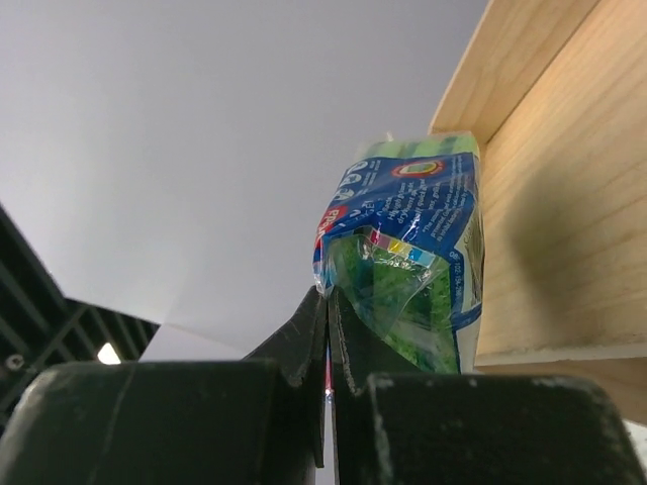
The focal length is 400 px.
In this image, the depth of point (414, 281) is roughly 137 millimetres.
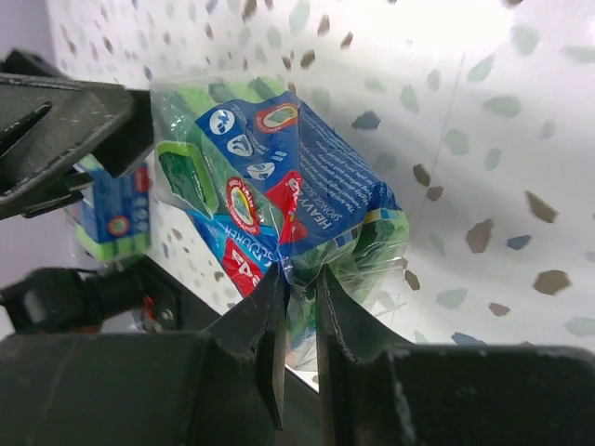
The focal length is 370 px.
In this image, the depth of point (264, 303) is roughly 100 millimetres.
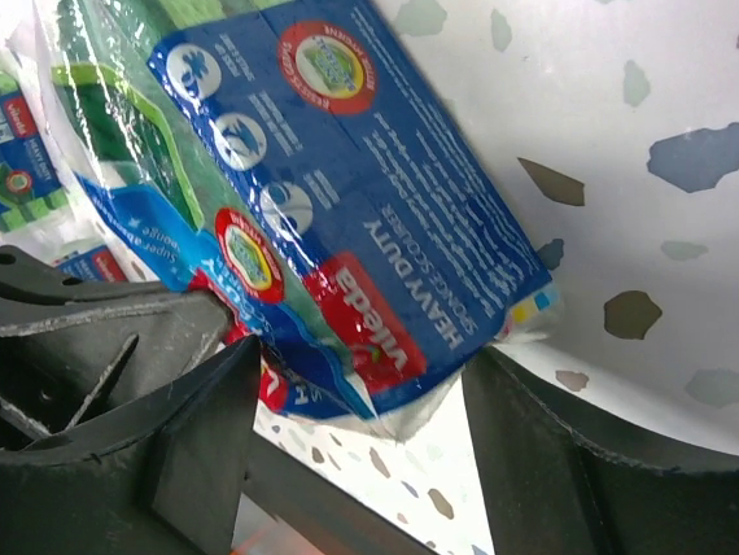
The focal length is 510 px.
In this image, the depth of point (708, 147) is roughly 97 millimetres.
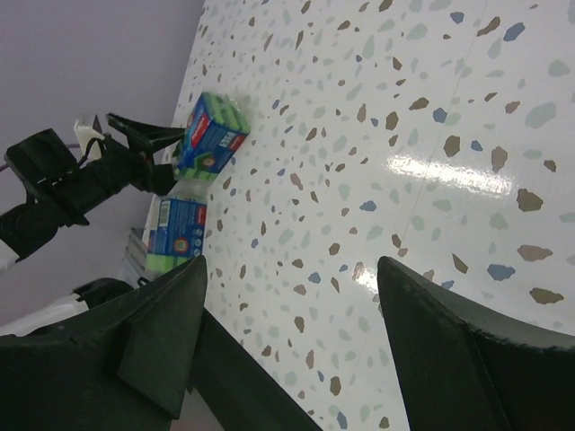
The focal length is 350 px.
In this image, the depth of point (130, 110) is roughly 732 millimetres.
